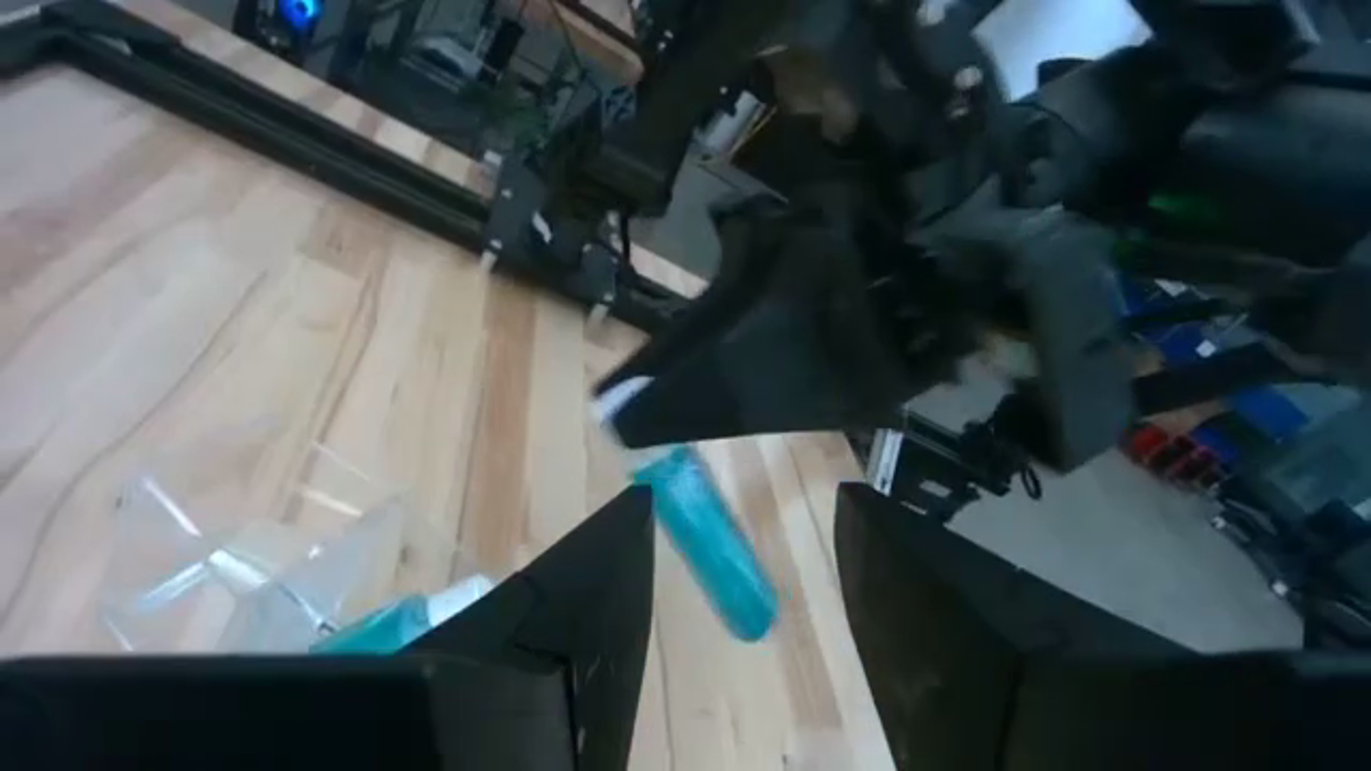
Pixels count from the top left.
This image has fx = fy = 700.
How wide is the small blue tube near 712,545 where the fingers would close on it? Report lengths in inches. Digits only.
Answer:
0.7
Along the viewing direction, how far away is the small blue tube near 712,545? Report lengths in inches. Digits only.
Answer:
8.3
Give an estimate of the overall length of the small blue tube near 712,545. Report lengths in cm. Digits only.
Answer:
6.4
